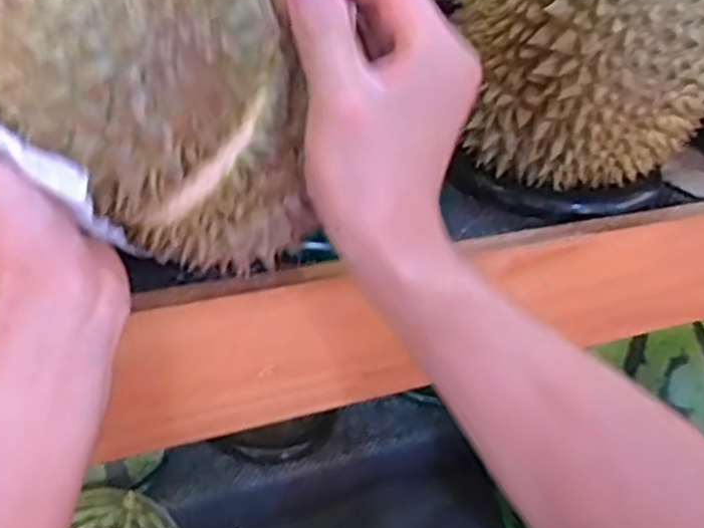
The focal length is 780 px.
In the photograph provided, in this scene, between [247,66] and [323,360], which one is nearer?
[247,66]

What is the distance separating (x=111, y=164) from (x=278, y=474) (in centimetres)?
56.1

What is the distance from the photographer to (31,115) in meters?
0.282

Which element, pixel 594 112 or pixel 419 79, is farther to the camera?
pixel 594 112

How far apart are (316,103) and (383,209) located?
49mm

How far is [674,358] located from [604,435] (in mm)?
337

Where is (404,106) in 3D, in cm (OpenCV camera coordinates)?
(2.0, -6.1, 30.5)

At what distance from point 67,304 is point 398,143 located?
14.0 centimetres

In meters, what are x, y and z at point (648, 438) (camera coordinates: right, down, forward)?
(0.131, 0.078, 0.352)

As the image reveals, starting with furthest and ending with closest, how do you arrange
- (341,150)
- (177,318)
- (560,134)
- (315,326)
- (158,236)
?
(560,134) > (315,326) > (177,318) > (158,236) > (341,150)

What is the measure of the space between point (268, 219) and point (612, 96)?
21.8cm

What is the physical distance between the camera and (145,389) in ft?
1.287

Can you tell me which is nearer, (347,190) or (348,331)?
(347,190)

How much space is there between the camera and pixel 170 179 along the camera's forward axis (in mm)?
312

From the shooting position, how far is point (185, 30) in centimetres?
28.2

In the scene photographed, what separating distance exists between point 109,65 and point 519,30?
0.851ft

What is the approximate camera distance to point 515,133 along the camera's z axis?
1.573 feet

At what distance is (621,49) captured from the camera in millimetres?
425

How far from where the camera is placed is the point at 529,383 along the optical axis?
0.348 m

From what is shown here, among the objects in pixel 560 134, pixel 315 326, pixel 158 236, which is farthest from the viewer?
pixel 560 134

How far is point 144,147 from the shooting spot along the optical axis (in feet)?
0.983

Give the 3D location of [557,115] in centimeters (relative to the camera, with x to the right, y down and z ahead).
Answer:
(11.9, -8.7, 46.1)

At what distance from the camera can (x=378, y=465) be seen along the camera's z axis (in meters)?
0.821
